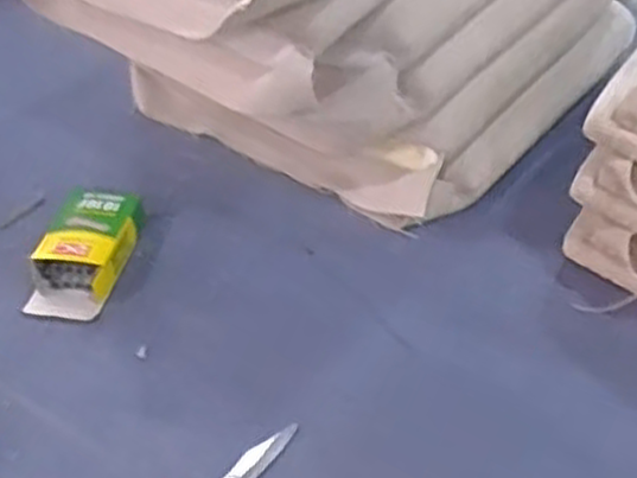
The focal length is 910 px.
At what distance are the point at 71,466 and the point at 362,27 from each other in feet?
1.50

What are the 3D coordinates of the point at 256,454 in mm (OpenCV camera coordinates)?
(-50, 176, 726)

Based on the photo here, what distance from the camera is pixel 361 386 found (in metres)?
0.76

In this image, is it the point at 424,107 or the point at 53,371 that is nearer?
the point at 53,371

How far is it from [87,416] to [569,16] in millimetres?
666

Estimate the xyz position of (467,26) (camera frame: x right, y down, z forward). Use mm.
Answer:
(141, -198, 893)

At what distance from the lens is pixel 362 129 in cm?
91.8

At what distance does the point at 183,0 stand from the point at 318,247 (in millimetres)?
266

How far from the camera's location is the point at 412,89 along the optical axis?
88.5 cm

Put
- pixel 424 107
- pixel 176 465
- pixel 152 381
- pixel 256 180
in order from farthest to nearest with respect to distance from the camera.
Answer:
pixel 256 180, pixel 424 107, pixel 152 381, pixel 176 465

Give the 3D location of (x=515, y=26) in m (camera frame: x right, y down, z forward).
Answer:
(0.196, -0.210, 0.946)

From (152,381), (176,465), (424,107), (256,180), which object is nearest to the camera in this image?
(176,465)

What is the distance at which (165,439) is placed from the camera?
751 millimetres

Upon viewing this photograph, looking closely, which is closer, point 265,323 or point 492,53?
point 265,323

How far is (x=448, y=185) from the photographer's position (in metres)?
0.96

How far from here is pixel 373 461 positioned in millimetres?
705

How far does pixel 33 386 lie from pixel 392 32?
45.5 cm

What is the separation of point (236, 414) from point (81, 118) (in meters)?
0.54

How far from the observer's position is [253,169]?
1054 millimetres

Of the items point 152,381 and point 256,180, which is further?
point 256,180

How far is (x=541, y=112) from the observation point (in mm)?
1027

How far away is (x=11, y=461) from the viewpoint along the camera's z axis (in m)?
0.74

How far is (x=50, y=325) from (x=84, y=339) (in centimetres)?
4.0
